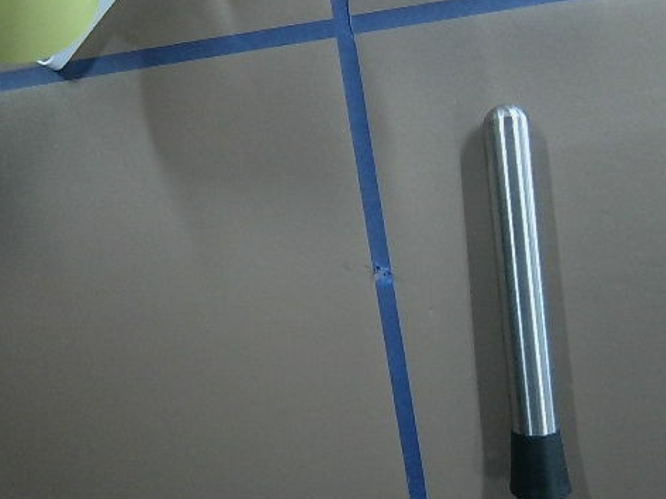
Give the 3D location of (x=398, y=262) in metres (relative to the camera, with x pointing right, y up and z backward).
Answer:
(0.036, -0.007, -0.359)

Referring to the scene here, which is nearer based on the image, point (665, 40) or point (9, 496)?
point (665, 40)

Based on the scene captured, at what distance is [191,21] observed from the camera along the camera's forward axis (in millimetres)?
353

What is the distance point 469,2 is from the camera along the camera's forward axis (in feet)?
1.147

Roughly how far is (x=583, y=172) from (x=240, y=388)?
0.729 feet

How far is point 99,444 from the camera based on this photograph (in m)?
0.368

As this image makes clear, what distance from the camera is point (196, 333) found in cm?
36.3

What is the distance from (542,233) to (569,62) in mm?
93

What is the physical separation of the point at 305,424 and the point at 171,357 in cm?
8.3

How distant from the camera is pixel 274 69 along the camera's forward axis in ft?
1.161

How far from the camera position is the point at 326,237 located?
0.359m

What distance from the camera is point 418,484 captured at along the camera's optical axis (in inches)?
14.41

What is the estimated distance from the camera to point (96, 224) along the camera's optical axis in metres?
0.361

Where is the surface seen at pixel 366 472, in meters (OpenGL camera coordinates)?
(0.019, -0.125, -0.366)

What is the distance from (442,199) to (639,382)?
151mm

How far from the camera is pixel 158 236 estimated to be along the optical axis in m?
0.360

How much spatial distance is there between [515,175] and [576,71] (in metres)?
0.069

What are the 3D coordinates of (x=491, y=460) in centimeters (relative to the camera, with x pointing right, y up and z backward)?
(8.9, -11.8, -36.4)

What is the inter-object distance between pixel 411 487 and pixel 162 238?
0.195 meters
